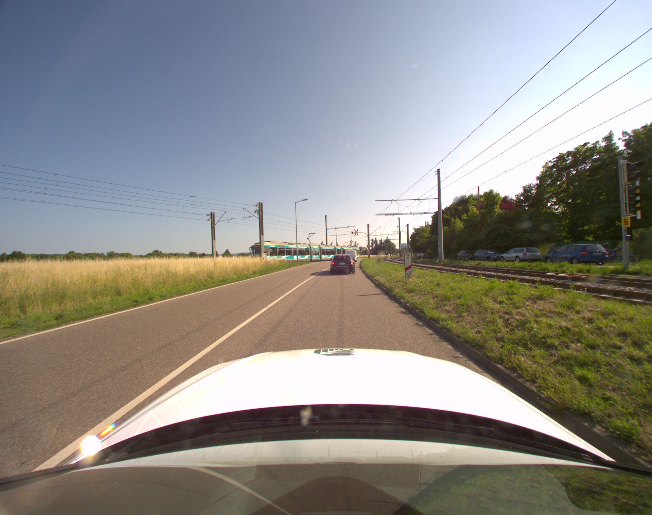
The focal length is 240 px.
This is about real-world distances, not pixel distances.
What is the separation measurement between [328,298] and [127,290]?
25.5ft

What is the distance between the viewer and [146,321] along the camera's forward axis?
226 inches

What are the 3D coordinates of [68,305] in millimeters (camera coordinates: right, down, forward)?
(-7770, 1451, 7239)

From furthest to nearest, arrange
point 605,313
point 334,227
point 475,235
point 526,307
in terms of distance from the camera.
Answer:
point 334,227, point 475,235, point 526,307, point 605,313

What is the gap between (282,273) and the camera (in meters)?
18.7

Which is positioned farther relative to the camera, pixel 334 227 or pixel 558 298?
pixel 334 227

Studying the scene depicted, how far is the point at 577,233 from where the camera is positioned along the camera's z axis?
29.8 m

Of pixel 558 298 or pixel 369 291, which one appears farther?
pixel 369 291

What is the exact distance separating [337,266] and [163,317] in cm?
1230

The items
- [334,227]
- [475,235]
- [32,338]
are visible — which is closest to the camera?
[32,338]

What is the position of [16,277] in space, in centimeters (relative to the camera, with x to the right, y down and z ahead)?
(-1112, 76, 865)

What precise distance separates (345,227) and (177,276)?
150 ft

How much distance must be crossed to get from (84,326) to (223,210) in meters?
27.7

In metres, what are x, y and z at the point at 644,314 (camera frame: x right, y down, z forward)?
(3.94, 0.73, 3.06)

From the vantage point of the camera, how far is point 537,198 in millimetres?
31356

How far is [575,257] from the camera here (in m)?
17.4

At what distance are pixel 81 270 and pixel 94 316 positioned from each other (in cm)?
593

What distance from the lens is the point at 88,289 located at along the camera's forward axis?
7981mm

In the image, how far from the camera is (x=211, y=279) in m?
14.4

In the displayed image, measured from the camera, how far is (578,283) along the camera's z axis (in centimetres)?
777

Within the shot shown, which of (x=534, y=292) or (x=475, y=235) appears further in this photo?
(x=475, y=235)

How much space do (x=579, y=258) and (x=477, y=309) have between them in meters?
19.0

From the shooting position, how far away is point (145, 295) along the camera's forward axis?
8815 mm
